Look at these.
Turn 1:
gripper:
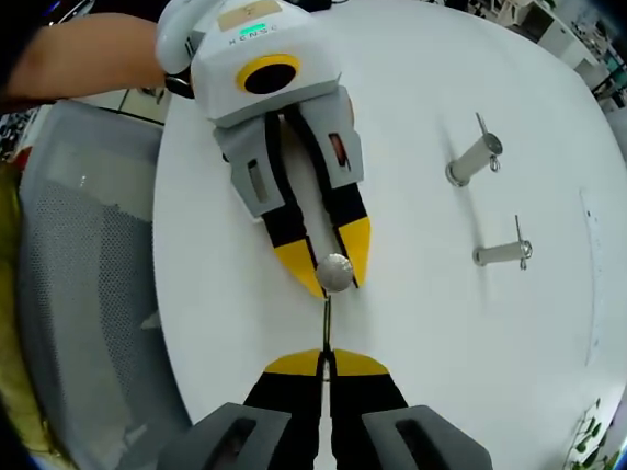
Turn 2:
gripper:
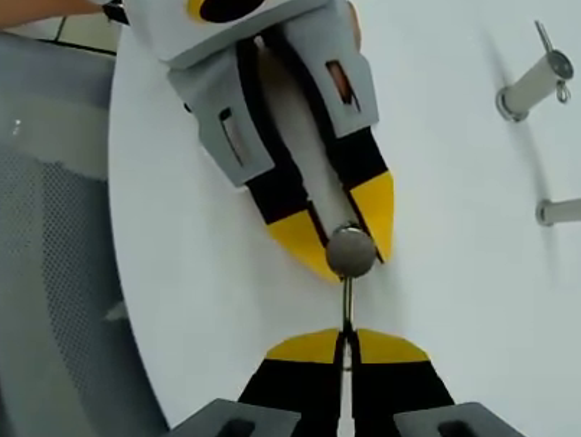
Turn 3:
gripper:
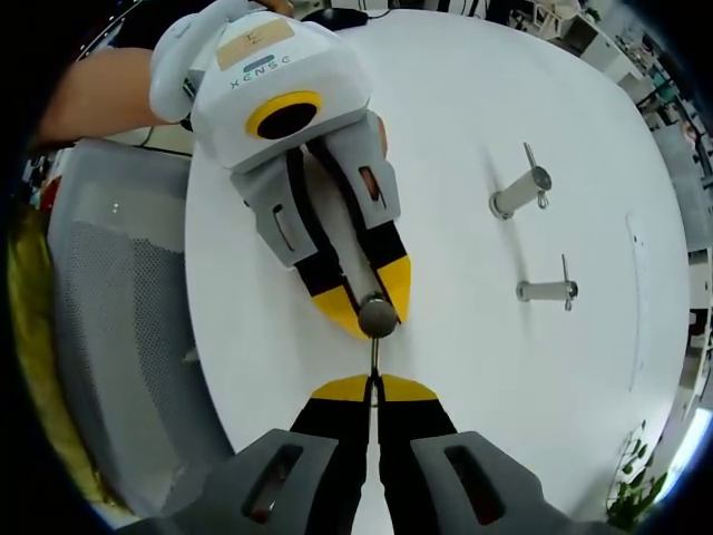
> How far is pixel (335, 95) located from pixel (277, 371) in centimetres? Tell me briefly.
Close to 19.2 cm.
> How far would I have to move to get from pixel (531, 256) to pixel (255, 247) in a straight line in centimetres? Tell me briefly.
I get 24.4 cm.
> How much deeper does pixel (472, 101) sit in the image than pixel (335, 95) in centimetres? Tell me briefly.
By about 12.7 cm.
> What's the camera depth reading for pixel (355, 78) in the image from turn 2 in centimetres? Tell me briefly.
11.7 cm, roughly.
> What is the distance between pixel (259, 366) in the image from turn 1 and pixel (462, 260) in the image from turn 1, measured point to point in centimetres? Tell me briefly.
~19.8 cm
